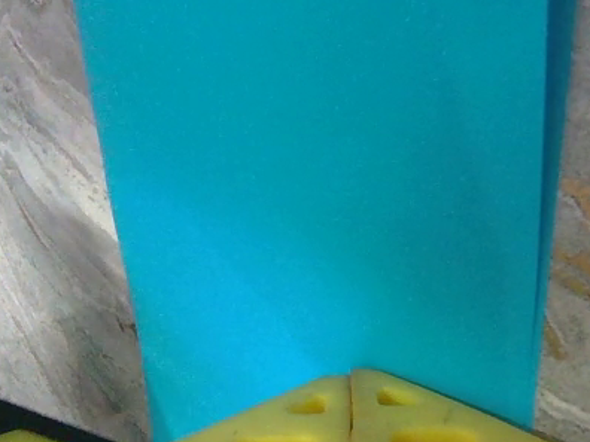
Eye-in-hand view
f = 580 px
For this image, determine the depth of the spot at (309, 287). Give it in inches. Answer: Roughly 3.8 inches.
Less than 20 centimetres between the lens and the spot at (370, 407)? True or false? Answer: True.
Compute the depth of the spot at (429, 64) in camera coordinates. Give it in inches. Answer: About 2.7 inches.
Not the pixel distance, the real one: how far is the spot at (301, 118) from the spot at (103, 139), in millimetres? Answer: They're about 66 millimetres apart.
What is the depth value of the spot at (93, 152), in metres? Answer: Estimated at 0.148 metres.
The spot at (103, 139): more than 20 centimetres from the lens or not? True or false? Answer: False.
